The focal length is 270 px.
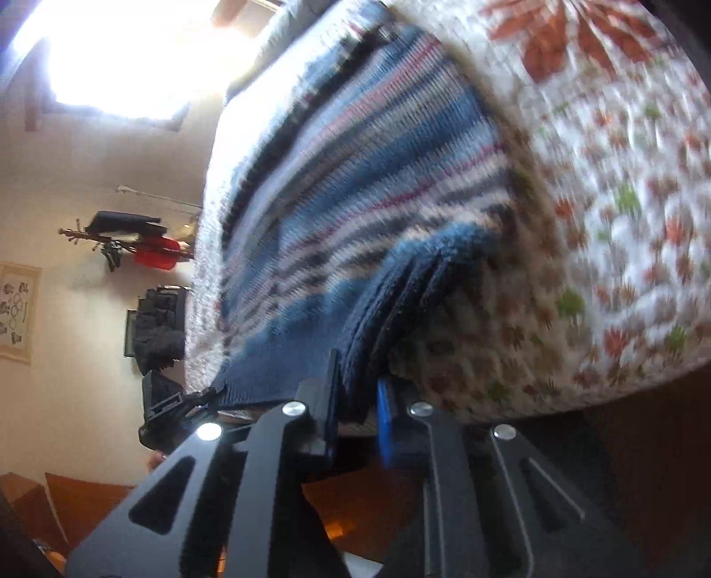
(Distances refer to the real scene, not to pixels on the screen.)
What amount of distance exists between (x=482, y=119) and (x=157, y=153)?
9.489ft

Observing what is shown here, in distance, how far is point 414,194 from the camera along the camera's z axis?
16.8 centimetres

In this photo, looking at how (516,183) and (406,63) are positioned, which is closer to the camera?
(516,183)

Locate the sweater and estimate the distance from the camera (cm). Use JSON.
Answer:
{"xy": [364, 187], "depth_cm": 20.5}

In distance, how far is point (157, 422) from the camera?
0.278 m

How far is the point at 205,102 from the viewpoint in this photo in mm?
1586

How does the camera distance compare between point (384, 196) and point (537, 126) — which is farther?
point (384, 196)

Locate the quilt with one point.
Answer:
(623, 222)

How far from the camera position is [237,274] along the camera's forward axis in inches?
16.72

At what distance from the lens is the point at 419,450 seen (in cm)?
6.5

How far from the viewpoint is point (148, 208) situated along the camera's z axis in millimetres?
2146

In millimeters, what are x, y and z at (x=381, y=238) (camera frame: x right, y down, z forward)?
(17, -38, 188)

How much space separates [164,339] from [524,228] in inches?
81.71

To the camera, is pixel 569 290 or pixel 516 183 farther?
pixel 516 183

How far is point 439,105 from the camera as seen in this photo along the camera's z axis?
0.147 m

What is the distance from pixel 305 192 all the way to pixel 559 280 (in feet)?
0.784

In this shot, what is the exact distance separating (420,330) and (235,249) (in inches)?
15.73

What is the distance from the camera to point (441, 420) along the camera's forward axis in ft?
0.239

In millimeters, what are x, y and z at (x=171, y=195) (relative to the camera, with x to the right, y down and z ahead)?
(-2045, -1053, 2350)
